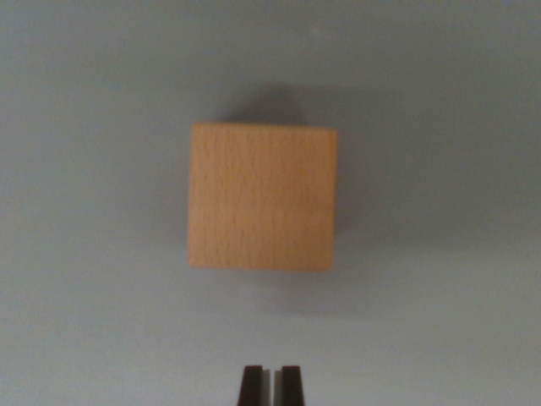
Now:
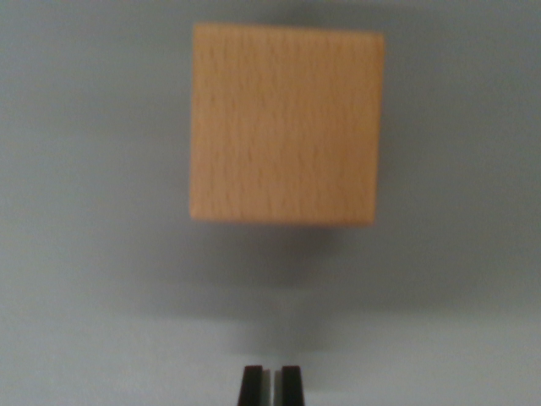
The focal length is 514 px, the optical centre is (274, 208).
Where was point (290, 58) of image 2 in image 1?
[265, 147]
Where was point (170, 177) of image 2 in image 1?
[172, 224]
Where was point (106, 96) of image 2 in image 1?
[121, 159]
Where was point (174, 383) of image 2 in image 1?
[174, 390]
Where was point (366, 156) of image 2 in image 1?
[322, 220]
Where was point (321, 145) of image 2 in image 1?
[288, 212]
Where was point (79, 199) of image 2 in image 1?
[99, 242]
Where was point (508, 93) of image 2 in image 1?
[444, 157]
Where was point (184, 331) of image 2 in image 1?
[183, 348]
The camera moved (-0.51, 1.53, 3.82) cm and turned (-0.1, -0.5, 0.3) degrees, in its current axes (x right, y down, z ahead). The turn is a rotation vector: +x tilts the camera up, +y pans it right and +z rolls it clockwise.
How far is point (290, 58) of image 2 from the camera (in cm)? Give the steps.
Same point in image 1: (265, 147)
Lens distortion: small
Corrected for the turn = (265, 147) rotated by (0.1, 0.5, -0.3) degrees = (269, 146)
Disparity in y = 146 - 58 = 88 px
Pixels from centre = 146 - 208 = -62 px
Depth = (focal length * move down - pixels from centre * move ahead) / disparity = (514 * 1.53 - (-62) * 3.82) / 88 = (786.42 - (-236.84)) / 88 = 1023.26 / 88 = 11.6 cm
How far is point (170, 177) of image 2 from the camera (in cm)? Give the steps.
Same point in image 1: (172, 224)
Lens distortion: small
Corrected for the turn = (172, 224) rotated by (0.1, 0.5, -0.3) degrees = (177, 224)
Disparity in y = 224 - 177 = 47 px
Pixels from centre = 224 - 208 = 16 px
Depth = (focal length * move down - pixels from centre * move ahead) / disparity = (514 * 1.53 - 16 * 3.82) / 47 = (786.42 - 61.12) / 47 = 725.3 / 47 = 15.4 cm
